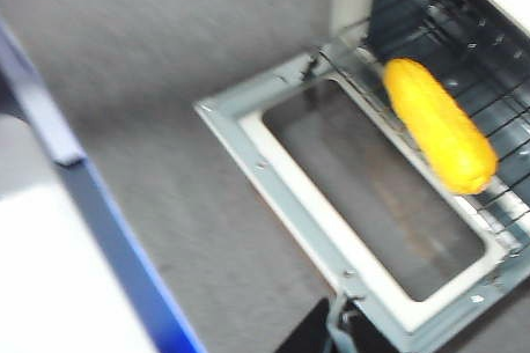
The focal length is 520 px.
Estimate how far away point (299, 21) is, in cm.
57.8
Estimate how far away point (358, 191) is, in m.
0.488
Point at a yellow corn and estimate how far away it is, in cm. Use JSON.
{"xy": [461, 156], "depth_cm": 36.7}
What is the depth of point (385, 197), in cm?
48.8
